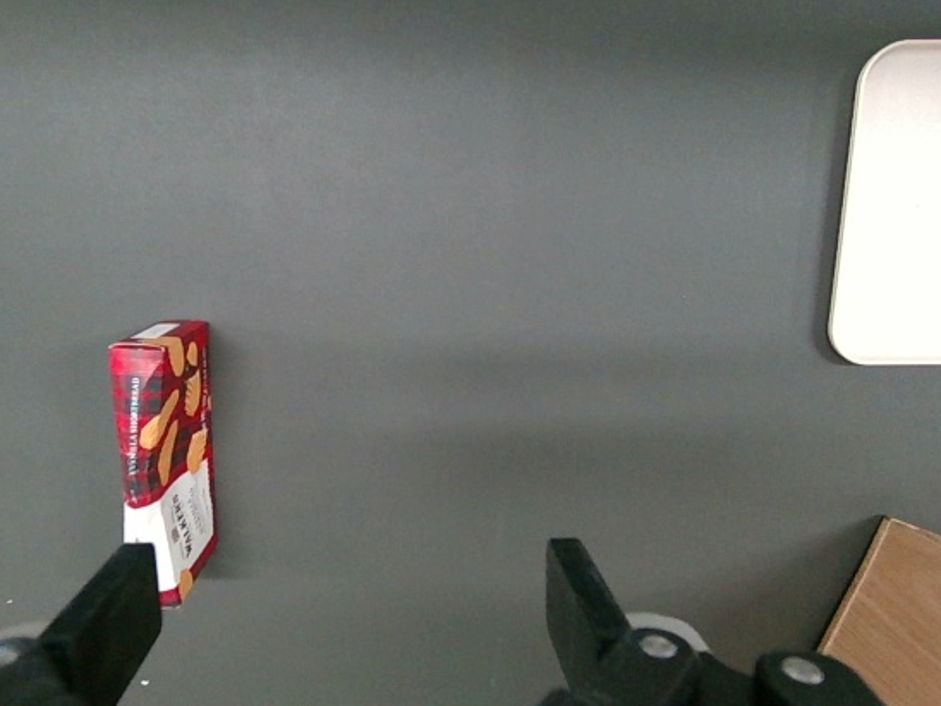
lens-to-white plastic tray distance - 54.8 centimetres.
